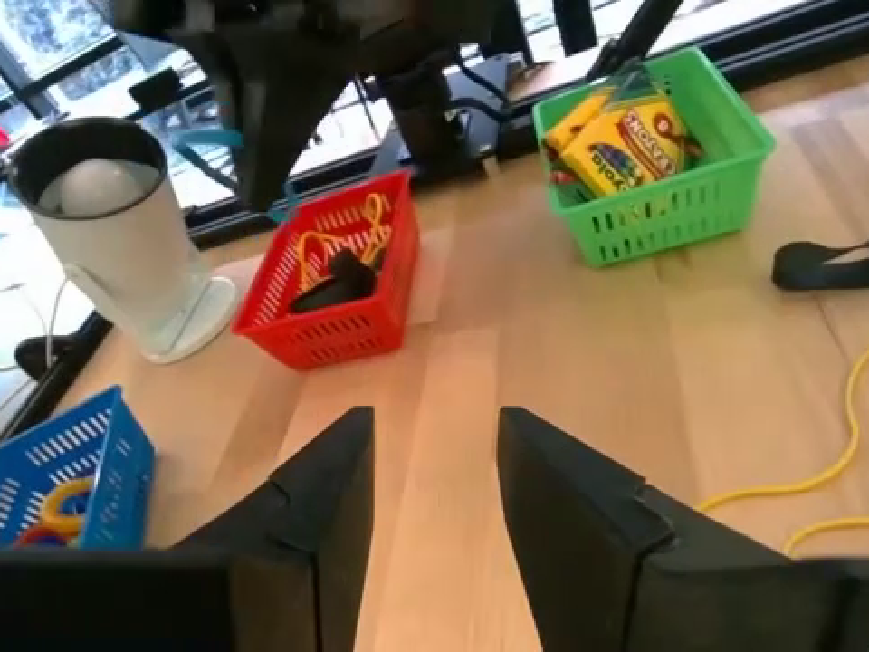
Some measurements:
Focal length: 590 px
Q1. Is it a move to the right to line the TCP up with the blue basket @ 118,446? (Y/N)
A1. N

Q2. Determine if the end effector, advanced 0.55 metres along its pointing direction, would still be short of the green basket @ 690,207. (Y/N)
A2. N

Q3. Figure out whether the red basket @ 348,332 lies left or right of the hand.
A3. Left

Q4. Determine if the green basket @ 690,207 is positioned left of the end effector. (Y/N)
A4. N

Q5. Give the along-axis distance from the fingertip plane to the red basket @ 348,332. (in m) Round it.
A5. 0.26 metres

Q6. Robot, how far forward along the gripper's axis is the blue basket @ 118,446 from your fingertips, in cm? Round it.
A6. 23 centimetres

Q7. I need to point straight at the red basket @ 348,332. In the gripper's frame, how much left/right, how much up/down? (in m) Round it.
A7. Left: 0.03 metres, then down: 0.08 metres

